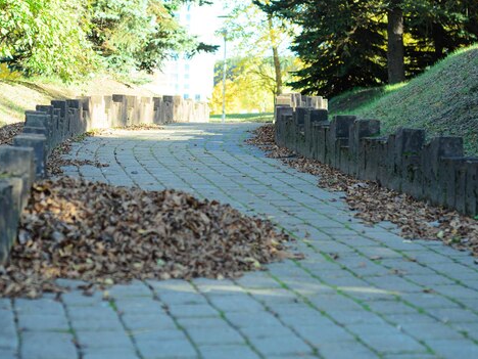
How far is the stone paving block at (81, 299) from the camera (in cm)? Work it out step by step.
Opposite edges: (63, 301), (107, 301)
Physical size ≈ 29.4 cm
Size in pixels = 107 - 63 = 44 px
Focal length ≈ 870 px
Depth = focal length * physical size / size in pixels = 870 * 29.4 / 44 = 581.3 cm
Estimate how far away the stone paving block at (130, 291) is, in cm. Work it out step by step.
Opposite edges: (109, 292), (149, 288)
Physical size ≈ 28.1 cm
Size in pixels = sqrt((149 - 109)^2 + (292 - 288)^2) = 40 px
Depth = focal length * physical size / size in pixels = 870 * 28.1 / 40 = 611.2 cm
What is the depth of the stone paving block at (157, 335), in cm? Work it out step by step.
Opposite edges: (134, 338), (184, 335)
Physical size ≈ 28.9 cm
Size in pixels = sqrt((184 - 134)^2 + (338 - 335)^2) = 50 px
Depth = focal length * physical size / size in pixels = 870 * 28.9 / 50 = 502.9 cm
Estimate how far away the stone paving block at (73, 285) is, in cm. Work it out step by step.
Opposite edges: (55, 283), (88, 285)
Physical size ≈ 23.3 cm
Size in pixels = sqrt((88 - 55)^2 + (285 - 283)^2) = 33 px
Depth = focal length * physical size / size in pixels = 870 * 23.3 / 33 = 614.3 cm
